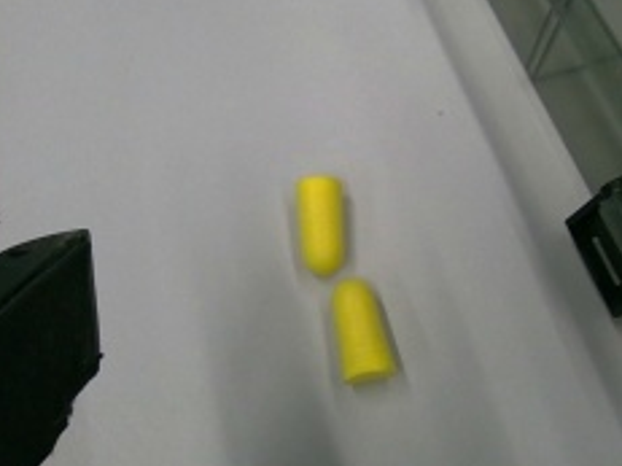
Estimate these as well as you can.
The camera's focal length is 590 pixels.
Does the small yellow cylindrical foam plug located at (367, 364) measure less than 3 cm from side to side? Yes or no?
yes

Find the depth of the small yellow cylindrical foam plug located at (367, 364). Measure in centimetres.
about 13.2 cm

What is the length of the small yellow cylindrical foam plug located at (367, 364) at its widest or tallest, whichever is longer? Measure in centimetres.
about 2.4 cm

